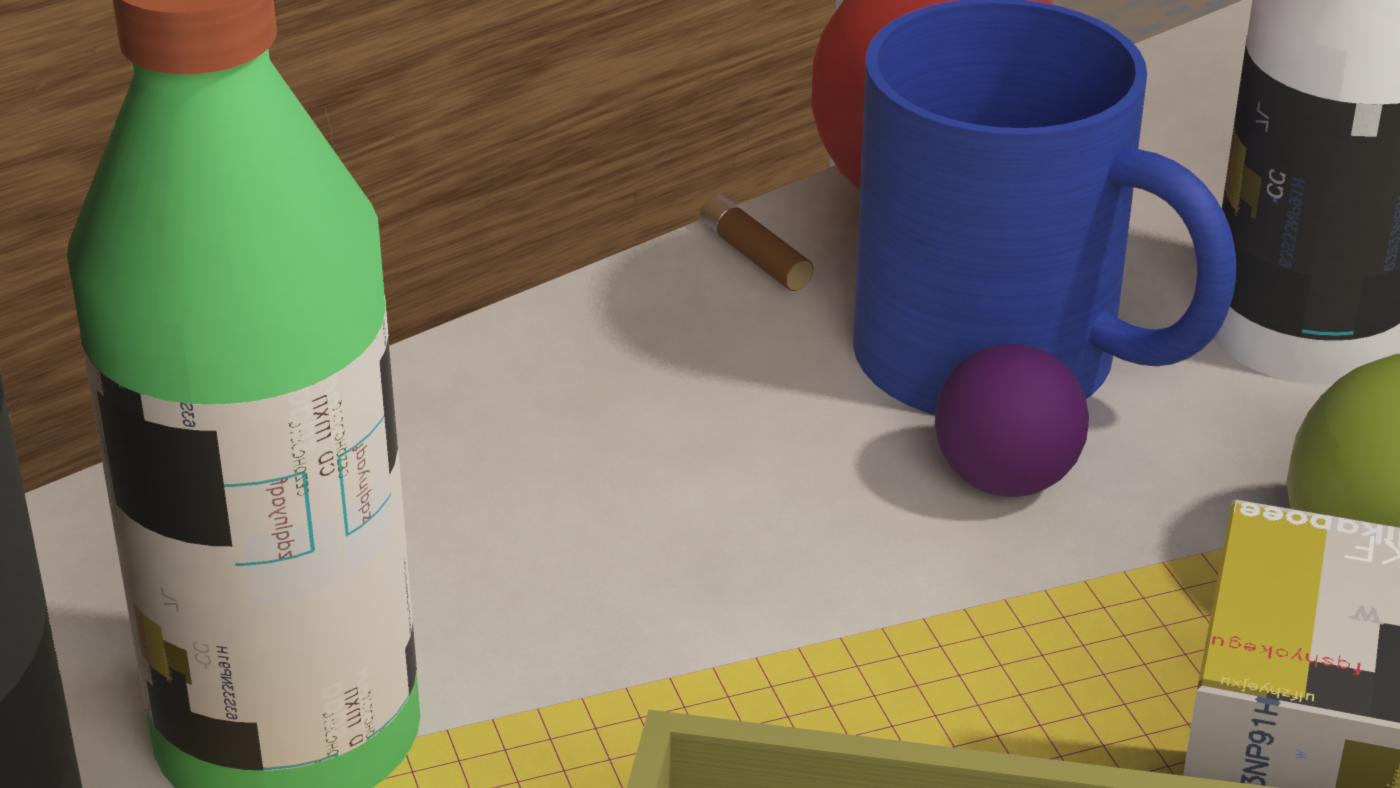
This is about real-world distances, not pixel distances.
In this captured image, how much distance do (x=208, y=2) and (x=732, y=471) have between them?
244mm

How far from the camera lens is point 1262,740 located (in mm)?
497

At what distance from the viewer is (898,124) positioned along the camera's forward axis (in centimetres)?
65.2

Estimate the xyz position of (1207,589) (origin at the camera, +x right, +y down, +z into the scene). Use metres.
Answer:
(0.127, 0.049, 0.634)

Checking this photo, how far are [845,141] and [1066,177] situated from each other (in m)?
0.113

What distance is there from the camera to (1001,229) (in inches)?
25.73

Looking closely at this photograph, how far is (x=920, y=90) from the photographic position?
70.3cm

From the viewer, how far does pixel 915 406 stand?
0.695 m

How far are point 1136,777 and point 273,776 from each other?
0.636ft

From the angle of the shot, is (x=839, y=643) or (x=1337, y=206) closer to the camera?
(x=839, y=643)

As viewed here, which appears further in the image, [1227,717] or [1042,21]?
[1042,21]

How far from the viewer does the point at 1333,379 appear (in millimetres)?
704

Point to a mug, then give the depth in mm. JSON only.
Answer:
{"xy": [1013, 198], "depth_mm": 648}

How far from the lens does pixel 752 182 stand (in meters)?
1.134

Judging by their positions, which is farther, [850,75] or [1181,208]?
[850,75]

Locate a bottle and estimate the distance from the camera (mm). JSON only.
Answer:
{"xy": [245, 415], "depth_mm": 503}

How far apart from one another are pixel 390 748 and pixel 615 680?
60 mm

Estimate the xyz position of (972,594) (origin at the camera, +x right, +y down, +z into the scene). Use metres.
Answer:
(0.068, 0.050, 0.633)

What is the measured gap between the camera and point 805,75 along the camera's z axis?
112.2 cm
